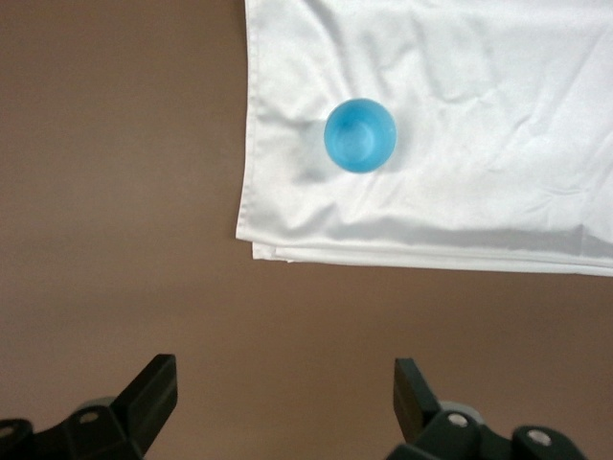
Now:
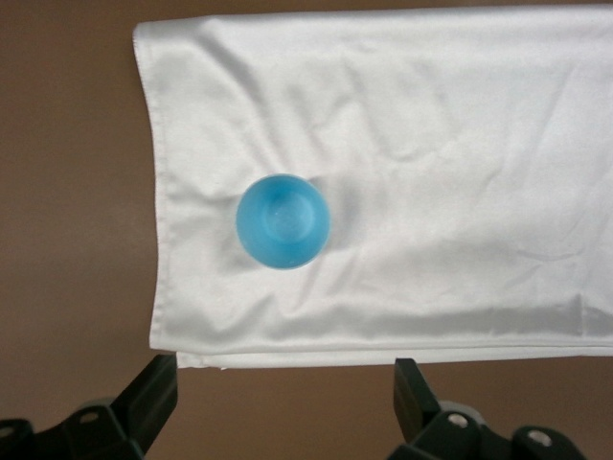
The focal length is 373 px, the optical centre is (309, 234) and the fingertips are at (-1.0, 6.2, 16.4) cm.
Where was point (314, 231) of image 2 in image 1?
[376, 153]
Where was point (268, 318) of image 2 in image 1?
[330, 222]
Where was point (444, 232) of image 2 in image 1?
[478, 164]
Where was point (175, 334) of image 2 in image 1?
[256, 228]
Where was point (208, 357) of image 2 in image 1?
[280, 249]
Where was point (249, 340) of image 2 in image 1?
[314, 237]
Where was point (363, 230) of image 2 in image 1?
[412, 158]
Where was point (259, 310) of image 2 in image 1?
[323, 215]
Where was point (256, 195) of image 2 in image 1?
[336, 116]
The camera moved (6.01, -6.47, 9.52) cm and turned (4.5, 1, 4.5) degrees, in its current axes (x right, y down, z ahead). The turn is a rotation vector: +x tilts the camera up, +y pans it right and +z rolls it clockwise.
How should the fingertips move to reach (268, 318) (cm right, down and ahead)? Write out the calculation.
In image 1: (330, 222)
Lens distortion: small
Without the rotation = (330, 222) rotated by (-4.5, -1, -4.5) degrees = (324, 250)
Shift in y = 250 − 318 = -68 px
Pixels from centre = 250 − 234 = 16 px
Depth = (focal length × move down − pixels from centre × move ahead) ÷ shift = (373 × (-6.47) − 16 × 9.52) ÷ (-68) = (-2413.31 − 152.32) ÷ (-68) = -2565.63 ÷ (-68) = 37.7 cm
Right of the camera = (x − centre x) × depth ÷ focal length = (268 − 309) × 37.7 ÷ 373 = -4.1 cm
Down from the camera = (y − centre y) × depth ÷ focal length = (318 − 234) × 37.7 ÷ 373 = 8.5 cm
Offset = (right, down, depth) − fingertips = (-4.1, 8.5, 37.7) − (-1.0, 6.2, 16.4) = (-3.1, 2.3, 21.3) cm
Between the fingers? no
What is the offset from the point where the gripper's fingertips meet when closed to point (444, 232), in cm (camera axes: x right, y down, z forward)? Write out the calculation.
In image 1: (478, 164)
Lens distortion: small
Without the rotation = (478, 164) rotated by (-4.5, -1, -4.5) degrees = (463, 182)
Shift in y = 182 − 232 = -50 px
Pixels from centre = 182 − 234 = -52 px
Depth = (focal length × move down − pixels from centre × move ahead) ÷ shift = (373 × (-6.47) − (-52) × 9.52) ÷ (-50) = (-2413.31 − (-495.04)) ÷ (-50) = -1918.27 ÷ (-50) = 38.4 cm
Right of the camera = (x − centre x) × depth ÷ focal length = (444 − 309) × 38.4 ÷ 373 = 13.9 cm
Down from the camera = (y − centre y) × depth ÷ focal length = (232 − 234) × 38.4 ÷ 373 = -0.2 cm
Offset = (right, down, depth) − fingertips = (13.9, -0.2, 38.4) − (-1.0, 6.2, 16.4) = (14.9, -6.4, 22.0) cm
Between the fingers? no
